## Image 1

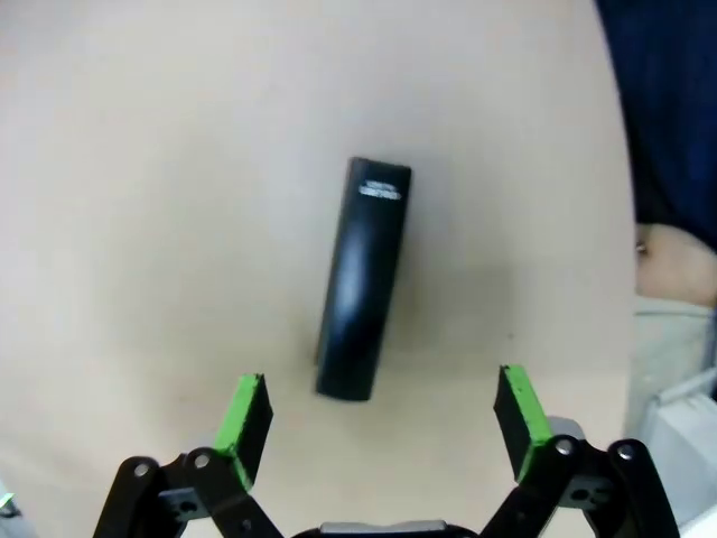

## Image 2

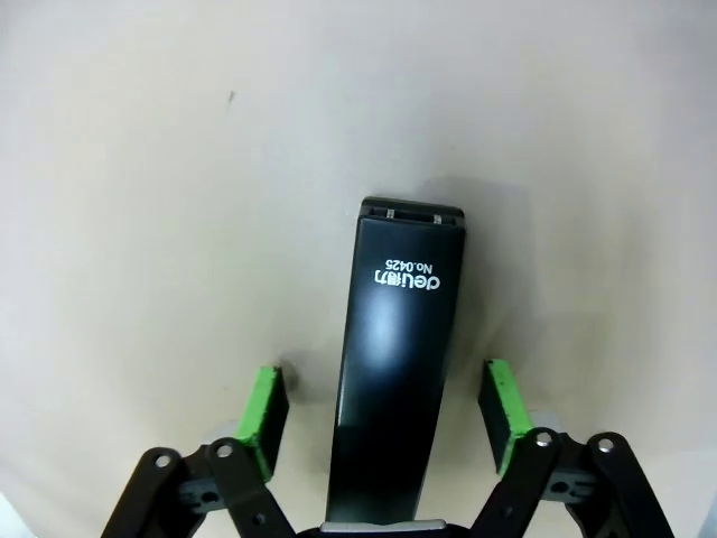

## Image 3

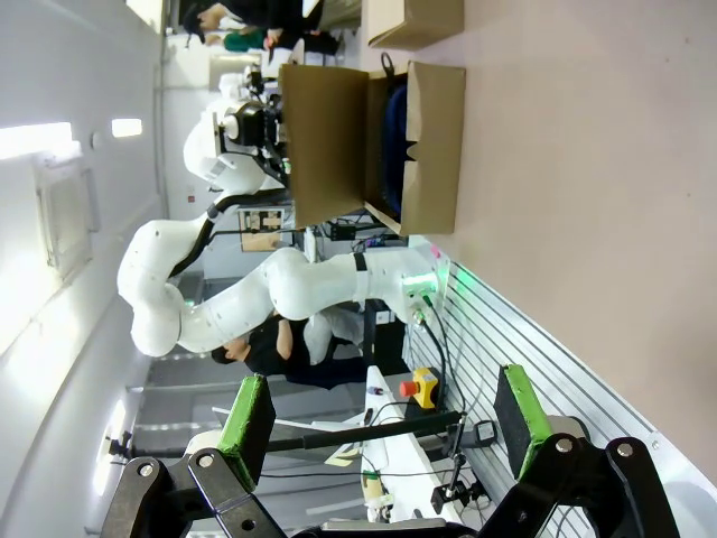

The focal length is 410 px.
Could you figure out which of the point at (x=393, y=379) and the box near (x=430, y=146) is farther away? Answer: the point at (x=393, y=379)
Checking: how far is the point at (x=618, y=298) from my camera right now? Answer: roughly 0.300 m
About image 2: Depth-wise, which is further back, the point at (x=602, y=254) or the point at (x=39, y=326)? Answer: the point at (x=39, y=326)
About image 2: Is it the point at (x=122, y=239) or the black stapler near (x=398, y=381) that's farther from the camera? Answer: the point at (x=122, y=239)
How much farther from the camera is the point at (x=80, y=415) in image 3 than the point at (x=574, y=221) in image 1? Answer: 2.226 m
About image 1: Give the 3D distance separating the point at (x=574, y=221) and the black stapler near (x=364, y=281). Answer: roughly 0.137 m
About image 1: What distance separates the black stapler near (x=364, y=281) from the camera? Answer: roughly 0.180 m
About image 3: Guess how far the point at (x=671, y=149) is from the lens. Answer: roughly 0.229 m
